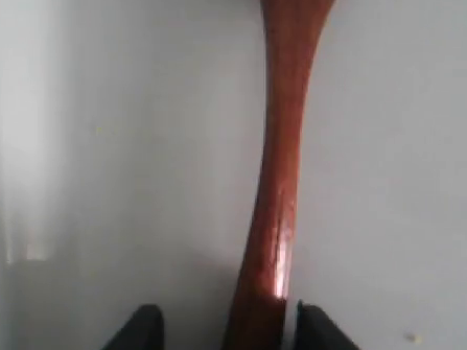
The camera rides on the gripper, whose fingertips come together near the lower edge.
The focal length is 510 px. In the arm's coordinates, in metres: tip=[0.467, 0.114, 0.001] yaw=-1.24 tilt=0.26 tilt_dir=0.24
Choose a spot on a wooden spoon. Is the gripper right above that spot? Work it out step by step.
Wooden spoon: at (296, 3)
Going straight down, the gripper lands at: (230, 342)
Gap right in the picture: about 0.011 m
Gap up in the picture: about 0.075 m
Picture right, in the arm's axes = (cos(yaw), sin(yaw)) = (cos(-1.24), sin(-1.24)) = (0.325, -0.946)
Picture up, in the arm's axes = (-sin(yaw), cos(yaw)) = (0.946, 0.325)
Move = gap right * picture right + gap up * picture up = 0.011 * (0.325, -0.946) + 0.075 * (0.946, 0.325) = (0.075, 0.014) m
Target = tip + move = (0.467, 0.114) + (0.075, 0.014) = (0.542, 0.128) m
Length of the move = sqrt(0.075^2 + 0.014^2) = 0.076 m
Lined up (within 0.02 m)? 0.076 >= 0.02, so no
